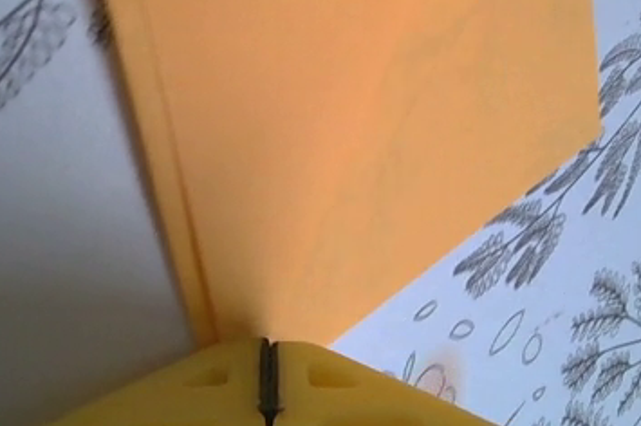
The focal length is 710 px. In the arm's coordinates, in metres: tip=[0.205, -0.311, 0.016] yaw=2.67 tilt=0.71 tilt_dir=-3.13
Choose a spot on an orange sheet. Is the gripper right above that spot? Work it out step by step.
Orange sheet: pixel (358, 47)
Spot straight below the gripper: (253, 368)
Error right in the image ≈ 0.018 m
Error up in the image ≈ 0.043 m
Image right, in the arm's axes = (cos(yaw), sin(yaw)) = (cos(2.67), sin(2.67)) = (-0.891, 0.454)
Image up, in the arm's axes = (-sin(yaw), cos(yaw)) = (-0.454, -0.891)
Move = error right · image right + error up · image up = 0.018 · (-0.891, 0.454) + 0.043 · (-0.454, -0.891) = (-0.036, -0.030) m
Target = tip + move = (0.205, -0.311) + (-0.036, -0.030) = (0.169, -0.341) m
Length of the move = √((-0.036)² + (-0.030)²) = 0.047 m
Lined up (within 0.02 m)? 0.047 ≥ 0.02, so no
